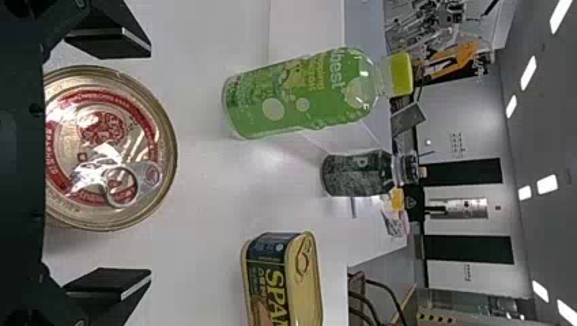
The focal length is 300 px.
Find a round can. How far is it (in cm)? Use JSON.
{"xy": [109, 125], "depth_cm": 13.5}
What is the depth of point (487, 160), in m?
5.806
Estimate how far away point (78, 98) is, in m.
0.124
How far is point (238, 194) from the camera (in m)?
0.266
